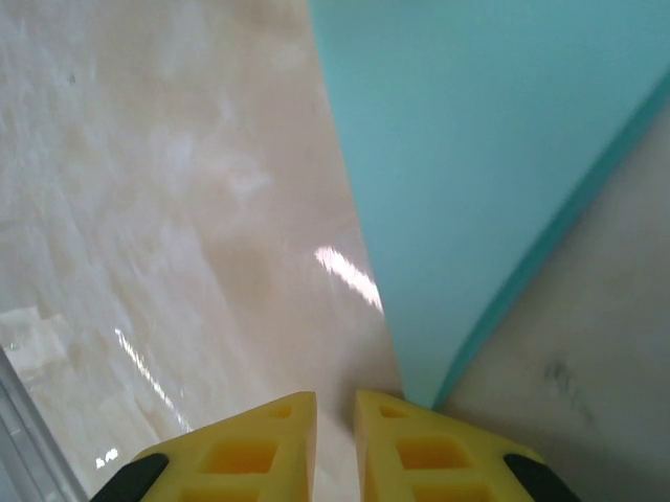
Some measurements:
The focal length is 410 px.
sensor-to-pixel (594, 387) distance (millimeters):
66
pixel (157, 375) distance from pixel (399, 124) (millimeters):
118
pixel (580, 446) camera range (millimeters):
68
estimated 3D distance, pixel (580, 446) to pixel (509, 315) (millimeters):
24
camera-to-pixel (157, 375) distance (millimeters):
142
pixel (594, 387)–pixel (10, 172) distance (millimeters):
240
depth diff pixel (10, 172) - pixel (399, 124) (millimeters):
114
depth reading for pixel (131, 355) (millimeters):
150
